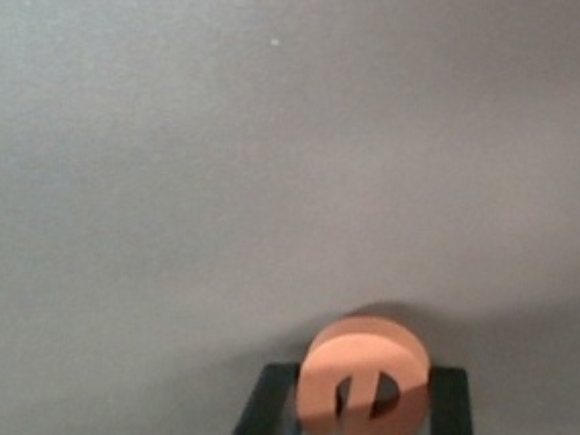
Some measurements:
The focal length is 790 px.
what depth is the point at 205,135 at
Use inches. Around 6.4in.
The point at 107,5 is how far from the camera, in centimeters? Around 15.7cm.
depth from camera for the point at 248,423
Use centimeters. Around 14.2cm.
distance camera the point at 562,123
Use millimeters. Around 146mm.
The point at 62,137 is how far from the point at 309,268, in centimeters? Around 5.6cm.
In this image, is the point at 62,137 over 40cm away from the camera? Nope.
